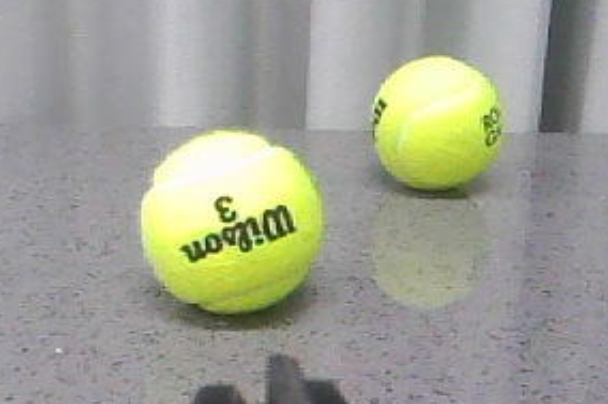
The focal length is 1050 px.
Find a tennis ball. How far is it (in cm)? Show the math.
Pixel: (232, 223)
Opposite edges: (191, 302), (271, 143)
Apparent span = sqrt((271 - 191)^2 + (302 - 143)^2) = 178 px
Real span ≈ 6.5 cm
Depth = focal length * real span / apparent span = 1050 * 6.5 / 178 = 38.3 cm
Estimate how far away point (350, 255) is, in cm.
45.8
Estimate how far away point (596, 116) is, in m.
0.68
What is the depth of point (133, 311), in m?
0.40
